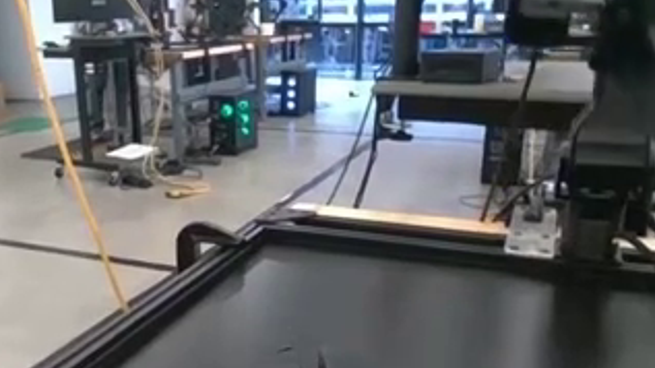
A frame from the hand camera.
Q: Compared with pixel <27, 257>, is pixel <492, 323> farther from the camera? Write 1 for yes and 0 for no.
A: 0
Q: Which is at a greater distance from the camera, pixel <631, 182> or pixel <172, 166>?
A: Pixel <172, 166>
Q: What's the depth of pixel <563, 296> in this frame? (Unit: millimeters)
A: Roughly 691 mm
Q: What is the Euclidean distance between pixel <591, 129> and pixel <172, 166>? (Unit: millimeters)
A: Roughly 4552 mm
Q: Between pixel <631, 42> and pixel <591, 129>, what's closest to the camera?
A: Pixel <631, 42>
